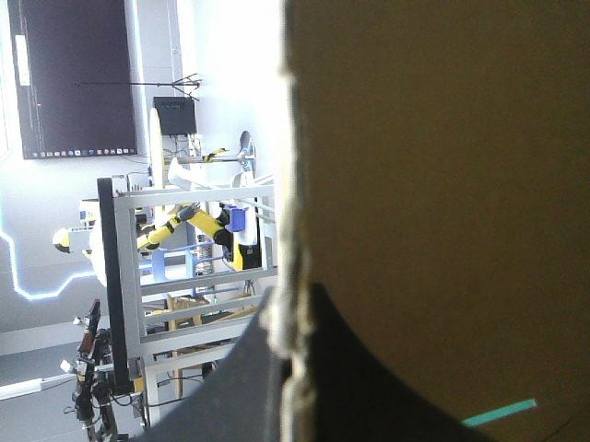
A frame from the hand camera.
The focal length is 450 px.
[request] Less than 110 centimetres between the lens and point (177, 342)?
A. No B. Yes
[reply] A.
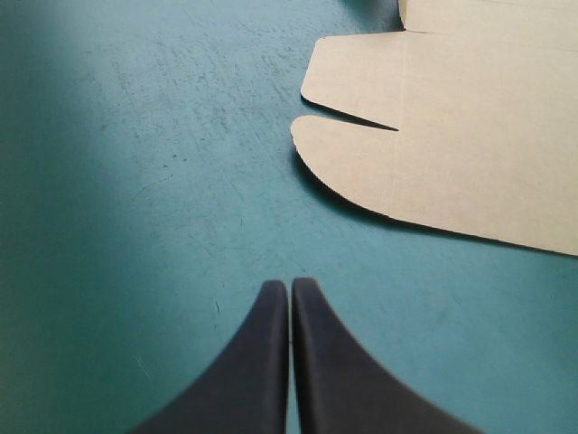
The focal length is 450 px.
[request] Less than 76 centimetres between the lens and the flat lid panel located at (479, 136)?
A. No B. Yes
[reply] B.
